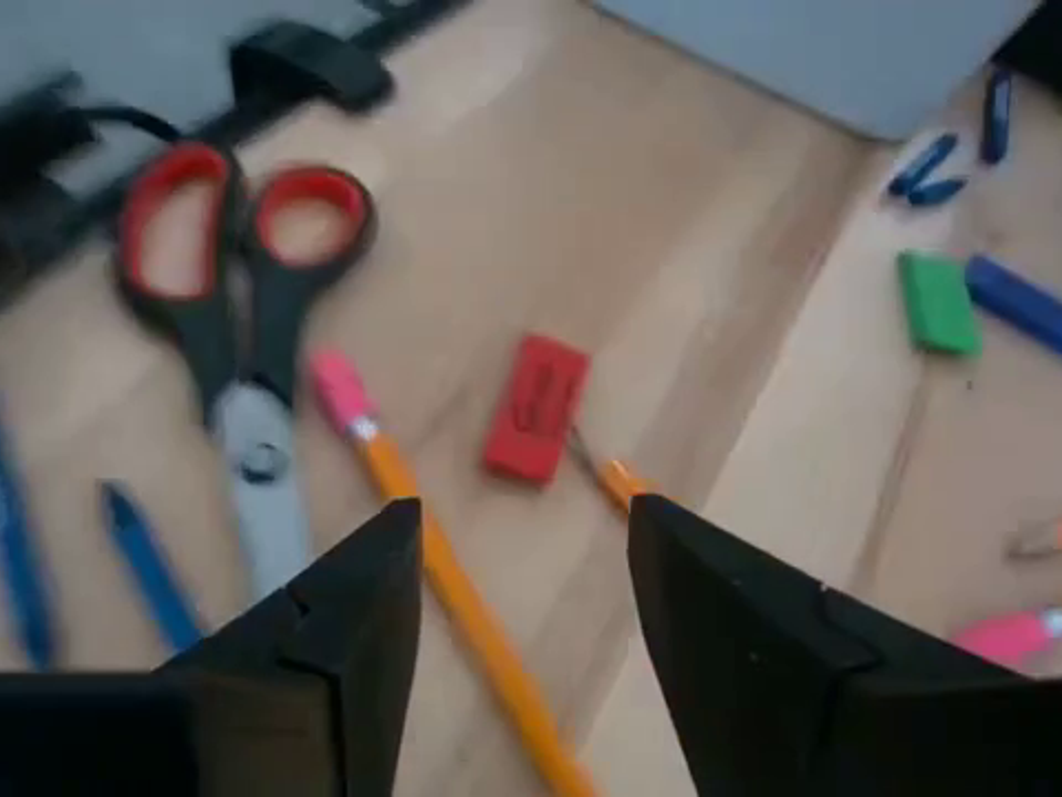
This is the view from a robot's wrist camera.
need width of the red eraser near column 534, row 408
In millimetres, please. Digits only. 20
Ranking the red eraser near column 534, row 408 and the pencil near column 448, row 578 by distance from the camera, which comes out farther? red eraser
